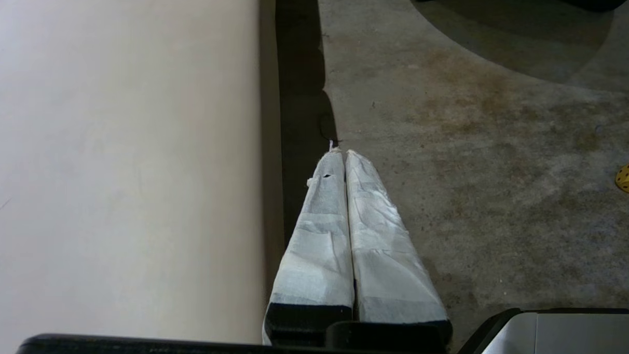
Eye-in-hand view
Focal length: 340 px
what is distance of pixel (454, 41) to the camera
Report lengths in centimeters.
=> 94.9 cm
Need to know if pixel (163, 334) is further from the camera than pixel (49, 30). Answer yes or no.
=> no
Say the depth of pixel (476, 259). Report lengths in centimeters.
=> 67.9 cm
I'd like the distance from the camera to pixel (161, 141). Report lengths in centimeters.
=> 32.4 cm
Could you check if pixel (16, 25) is closer to the camera than 22 cm? Answer yes or no.
=> no
distance from camera to pixel (447, 43) in centimeters?
=> 94.7 cm
